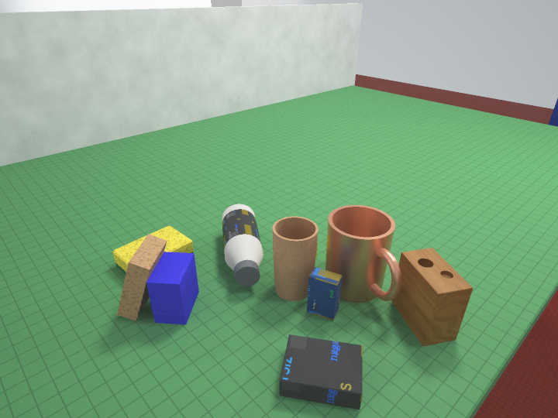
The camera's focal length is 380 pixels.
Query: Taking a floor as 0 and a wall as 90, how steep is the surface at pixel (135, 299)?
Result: 90°
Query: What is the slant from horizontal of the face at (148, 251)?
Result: 20°
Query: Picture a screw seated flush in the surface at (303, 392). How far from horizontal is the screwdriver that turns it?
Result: 0°
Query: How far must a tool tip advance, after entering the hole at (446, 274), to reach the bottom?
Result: 0.005 meters
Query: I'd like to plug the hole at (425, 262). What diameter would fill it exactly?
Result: 0.016 meters
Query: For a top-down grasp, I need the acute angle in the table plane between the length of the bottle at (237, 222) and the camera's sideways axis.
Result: 80°
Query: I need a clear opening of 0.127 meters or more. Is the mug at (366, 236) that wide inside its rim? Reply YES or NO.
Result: NO
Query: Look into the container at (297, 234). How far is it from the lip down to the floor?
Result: 0.082 meters
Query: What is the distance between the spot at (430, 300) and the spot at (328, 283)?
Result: 0.100 meters
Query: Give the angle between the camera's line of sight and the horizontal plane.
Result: 30°
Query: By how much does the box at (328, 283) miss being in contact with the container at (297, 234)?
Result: 0.008 meters
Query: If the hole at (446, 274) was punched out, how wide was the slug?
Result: 0.012 meters
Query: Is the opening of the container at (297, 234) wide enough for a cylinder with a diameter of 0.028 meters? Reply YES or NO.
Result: YES
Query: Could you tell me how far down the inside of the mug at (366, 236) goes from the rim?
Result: 0.086 meters
